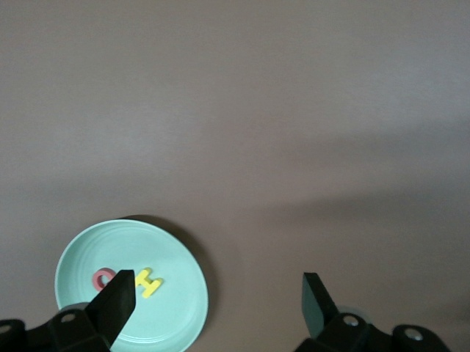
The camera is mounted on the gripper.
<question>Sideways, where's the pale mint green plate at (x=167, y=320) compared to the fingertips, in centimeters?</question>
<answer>Roughly 8.5 cm left for the pale mint green plate.</answer>
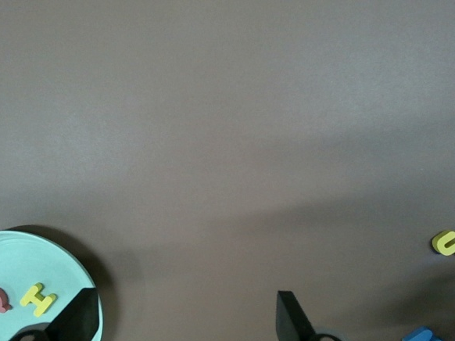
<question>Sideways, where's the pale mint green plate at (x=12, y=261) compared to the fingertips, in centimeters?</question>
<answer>Roughly 22.1 cm left for the pale mint green plate.</answer>
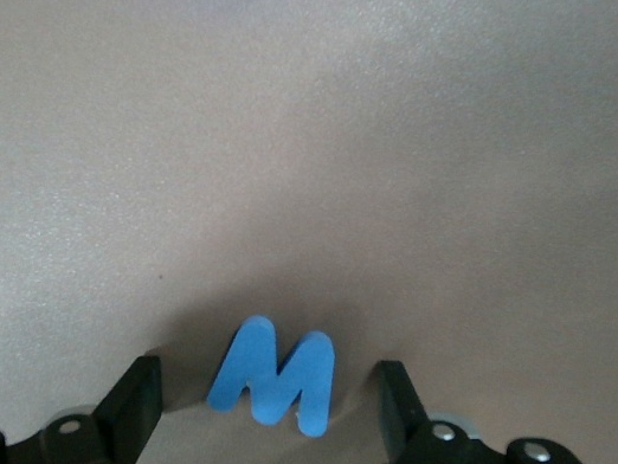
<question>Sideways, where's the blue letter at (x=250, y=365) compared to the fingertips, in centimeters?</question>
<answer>Roughly 0.4 cm left for the blue letter at (x=250, y=365).</answer>
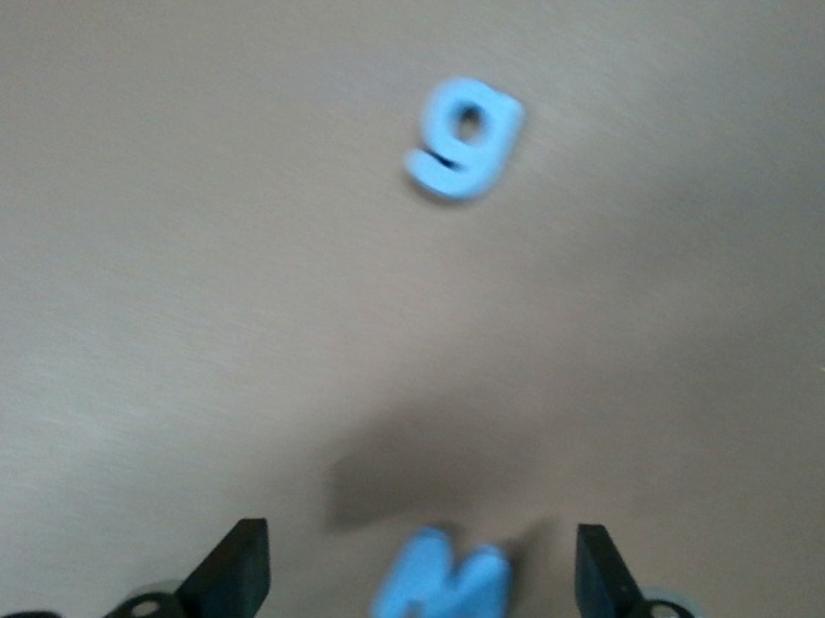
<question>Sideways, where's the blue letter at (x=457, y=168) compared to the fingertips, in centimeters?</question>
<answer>Roughly 1.0 cm right for the blue letter at (x=457, y=168).</answer>
